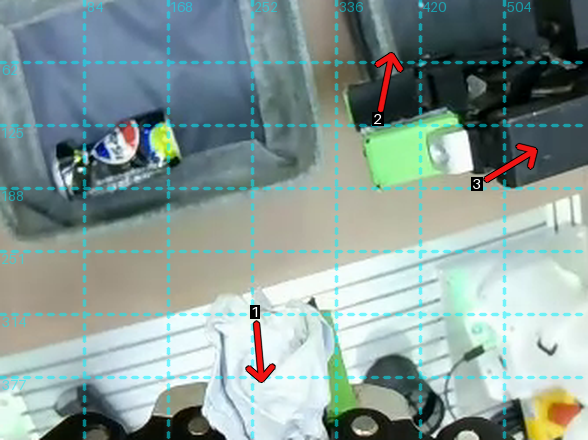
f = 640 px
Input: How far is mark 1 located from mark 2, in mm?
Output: 451 mm
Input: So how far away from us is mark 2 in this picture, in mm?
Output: 517 mm
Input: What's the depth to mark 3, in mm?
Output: 219 mm
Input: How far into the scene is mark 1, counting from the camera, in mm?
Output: 106 mm
